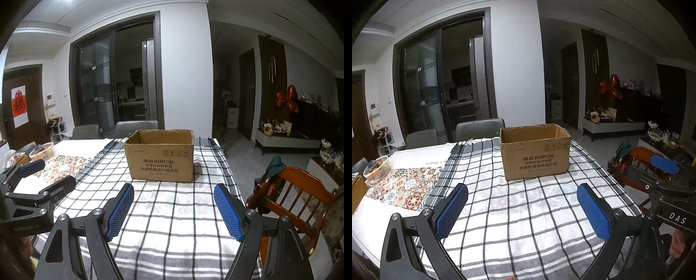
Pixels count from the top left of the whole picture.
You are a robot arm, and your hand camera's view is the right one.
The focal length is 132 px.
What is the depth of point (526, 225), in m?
0.300
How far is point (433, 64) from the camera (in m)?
1.205
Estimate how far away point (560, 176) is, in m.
0.470
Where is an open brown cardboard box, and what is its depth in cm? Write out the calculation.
Pixel: (536, 152)
Edge pixels: (501, 155), (569, 147)
Span in the image = sqrt((569 - 501)**2 + (155 - 147)**2) = 68 px
Real span ~ 22.9 cm
Depth = focal length * real span / span in the image = 132 * 22.9 / 68 = 44.5 cm
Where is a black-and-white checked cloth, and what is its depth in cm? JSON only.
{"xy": [519, 206], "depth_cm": 35.9}
